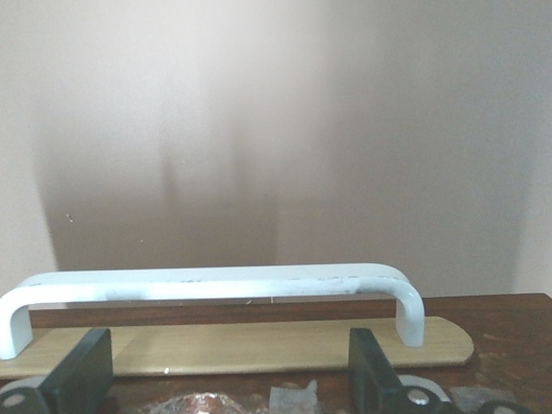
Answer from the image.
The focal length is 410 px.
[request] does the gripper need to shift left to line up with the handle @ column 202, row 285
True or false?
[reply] True
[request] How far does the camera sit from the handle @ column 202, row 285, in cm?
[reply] 15
